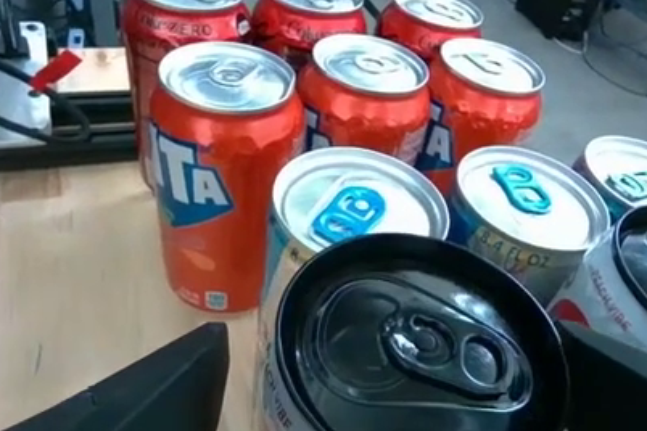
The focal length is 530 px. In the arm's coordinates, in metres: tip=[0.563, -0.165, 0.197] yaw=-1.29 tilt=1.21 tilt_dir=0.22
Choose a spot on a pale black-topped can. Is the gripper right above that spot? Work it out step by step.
Pale black-topped can: pixel (419, 353)
Going straight down, the gripper lands at: (398, 346)
Offset right in the image ≈ 0.000 m
Offset up in the image ≈ -0.010 m
Image right, in the arm's axes = (cos(yaw), sin(yaw)) = (cos(-1.29), sin(-1.29)) = (0.277, -0.961)
Image up, in the arm's axes = (-sin(yaw), cos(yaw)) = (0.961, 0.277)
Move = offset right × image right + offset up × image up = 0.000 × (0.277, -0.961) + (-0.010) × (0.961, 0.277) = (-0.010, -0.003) m
Target = tip + move = (0.563, -0.165) + (-0.010, -0.003) = (0.553, -0.168) m
Distance to move = √((-0.010)² + (-0.003)²) = 0.010 m
Lined up (within 0.02 m)? 0.010 < 0.02, so yes
